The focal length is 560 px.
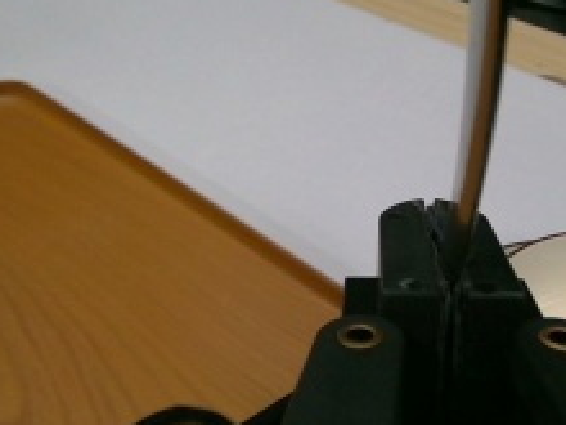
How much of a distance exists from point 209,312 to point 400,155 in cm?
15.9

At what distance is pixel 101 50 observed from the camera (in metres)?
0.49

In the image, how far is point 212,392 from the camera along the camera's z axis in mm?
274

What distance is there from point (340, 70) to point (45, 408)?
0.968ft

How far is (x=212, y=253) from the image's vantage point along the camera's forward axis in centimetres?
32.8

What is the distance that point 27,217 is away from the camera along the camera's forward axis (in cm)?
36.8

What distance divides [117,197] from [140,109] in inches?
3.58

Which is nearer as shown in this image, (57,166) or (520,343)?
(520,343)

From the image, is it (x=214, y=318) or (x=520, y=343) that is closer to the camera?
(x=520, y=343)

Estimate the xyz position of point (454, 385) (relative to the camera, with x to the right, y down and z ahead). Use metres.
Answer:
(0.024, 0.024, 0.076)

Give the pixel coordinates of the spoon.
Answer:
(482, 60)

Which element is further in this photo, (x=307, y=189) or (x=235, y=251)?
(x=307, y=189)

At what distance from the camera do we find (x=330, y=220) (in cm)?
33.8

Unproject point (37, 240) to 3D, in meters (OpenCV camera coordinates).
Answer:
(-0.141, 0.016, 0.354)

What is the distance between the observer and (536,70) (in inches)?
17.15

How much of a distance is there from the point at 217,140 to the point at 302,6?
17.9 cm

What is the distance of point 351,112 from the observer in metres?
0.40

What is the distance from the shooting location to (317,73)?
434 mm
